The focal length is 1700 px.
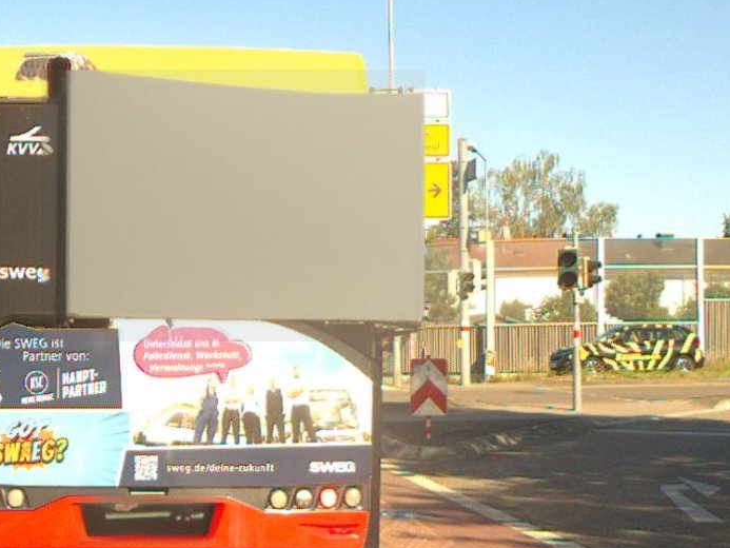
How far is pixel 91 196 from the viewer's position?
8.96 meters

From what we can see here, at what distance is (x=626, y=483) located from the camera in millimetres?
19190

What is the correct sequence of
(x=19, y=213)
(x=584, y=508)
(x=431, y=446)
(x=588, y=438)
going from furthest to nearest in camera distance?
(x=588, y=438) > (x=431, y=446) > (x=584, y=508) > (x=19, y=213)

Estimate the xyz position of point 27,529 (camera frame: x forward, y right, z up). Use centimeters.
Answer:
(887, -178, -130)

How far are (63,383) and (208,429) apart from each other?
80 cm

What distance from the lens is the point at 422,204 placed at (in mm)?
31220

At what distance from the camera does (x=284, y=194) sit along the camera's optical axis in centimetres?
916

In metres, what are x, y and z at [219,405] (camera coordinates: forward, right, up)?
(9.03, -0.77, -0.67)

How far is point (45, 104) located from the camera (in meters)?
8.88

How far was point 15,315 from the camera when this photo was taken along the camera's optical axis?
29.4 feet

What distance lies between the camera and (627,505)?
1669 centimetres

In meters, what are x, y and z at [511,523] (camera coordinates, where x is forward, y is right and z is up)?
(14.86, 1.25, -2.05)

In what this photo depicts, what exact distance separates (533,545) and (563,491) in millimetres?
4868

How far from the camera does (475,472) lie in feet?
65.8

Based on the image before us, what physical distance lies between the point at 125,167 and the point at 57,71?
2.26 feet

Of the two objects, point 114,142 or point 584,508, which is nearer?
point 114,142

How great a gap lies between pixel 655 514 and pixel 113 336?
8.16 metres

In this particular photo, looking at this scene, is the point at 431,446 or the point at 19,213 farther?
the point at 431,446

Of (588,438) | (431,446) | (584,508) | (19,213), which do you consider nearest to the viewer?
(19,213)

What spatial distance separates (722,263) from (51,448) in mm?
61030

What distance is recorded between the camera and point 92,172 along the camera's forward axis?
29.4 feet

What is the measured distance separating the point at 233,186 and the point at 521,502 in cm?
857

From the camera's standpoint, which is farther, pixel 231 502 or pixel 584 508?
pixel 584 508
